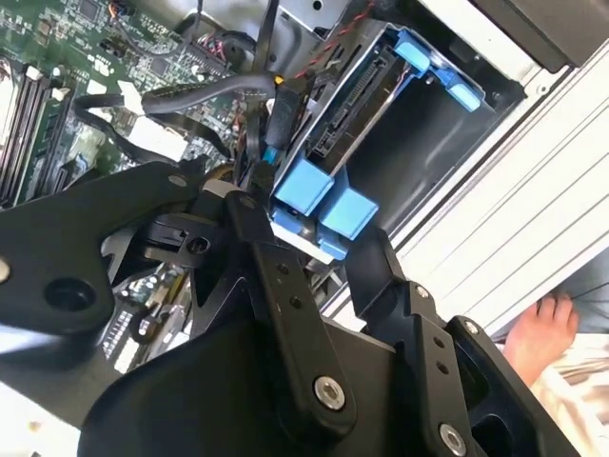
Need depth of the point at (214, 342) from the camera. In camera coordinates, the point at (214, 342) has a depth of 7.1 cm.
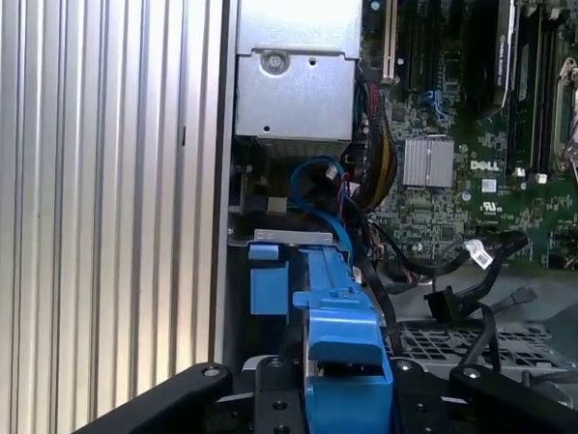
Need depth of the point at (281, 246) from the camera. In camera coordinates, the point at (281, 246) has a depth of 21.8 cm.
